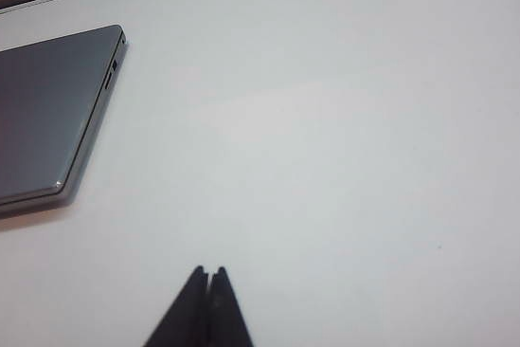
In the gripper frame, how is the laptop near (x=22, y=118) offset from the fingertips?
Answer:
186 millimeters to the left, 107 millimeters down and 240 millimeters forward.
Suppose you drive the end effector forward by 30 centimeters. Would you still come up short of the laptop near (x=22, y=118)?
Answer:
No.
